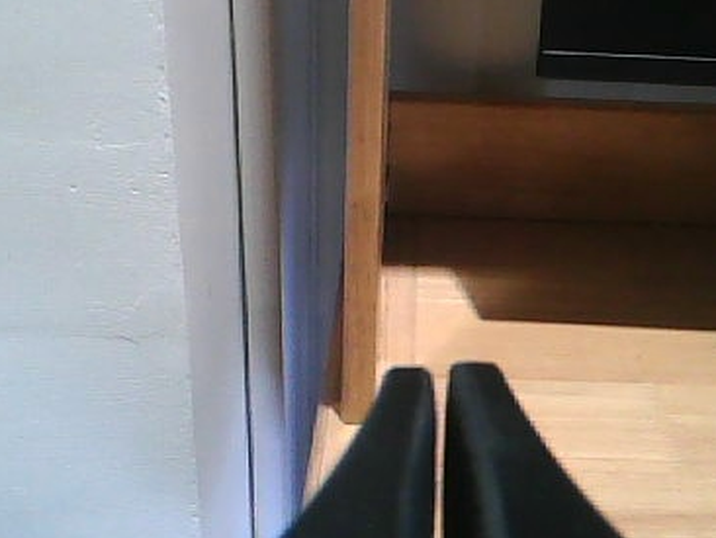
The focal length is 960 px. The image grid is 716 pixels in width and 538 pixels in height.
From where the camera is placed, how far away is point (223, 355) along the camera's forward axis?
0.395 meters

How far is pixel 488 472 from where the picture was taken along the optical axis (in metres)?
0.091

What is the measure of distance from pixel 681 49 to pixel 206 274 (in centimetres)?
22.4

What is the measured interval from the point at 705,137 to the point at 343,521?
56.0cm

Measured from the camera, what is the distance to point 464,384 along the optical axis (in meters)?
0.110

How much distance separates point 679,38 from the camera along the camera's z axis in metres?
0.407

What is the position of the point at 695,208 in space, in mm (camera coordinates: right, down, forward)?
(218, -39, 614)

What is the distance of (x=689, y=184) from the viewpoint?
23.86 inches

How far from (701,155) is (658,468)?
0.846 feet

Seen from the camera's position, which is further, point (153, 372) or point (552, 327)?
point (552, 327)

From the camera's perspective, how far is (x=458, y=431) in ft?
0.327

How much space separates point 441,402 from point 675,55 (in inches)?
7.86

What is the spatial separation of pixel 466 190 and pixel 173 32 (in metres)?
0.321

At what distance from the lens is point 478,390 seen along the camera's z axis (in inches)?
4.26

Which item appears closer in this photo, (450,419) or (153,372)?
(450,419)

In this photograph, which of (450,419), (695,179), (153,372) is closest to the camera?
(450,419)

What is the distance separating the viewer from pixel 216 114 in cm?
36.8

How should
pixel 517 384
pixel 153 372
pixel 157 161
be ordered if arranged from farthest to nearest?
pixel 517 384 → pixel 153 372 → pixel 157 161

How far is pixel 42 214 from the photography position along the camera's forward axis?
0.363 metres

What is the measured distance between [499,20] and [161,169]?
1.020ft

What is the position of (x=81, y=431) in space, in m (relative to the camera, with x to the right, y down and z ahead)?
(-0.112, 0.065, 0.415)

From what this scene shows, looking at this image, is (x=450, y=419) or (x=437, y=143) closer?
(x=450, y=419)

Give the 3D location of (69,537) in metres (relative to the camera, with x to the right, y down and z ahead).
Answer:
(-0.123, 0.114, 0.443)
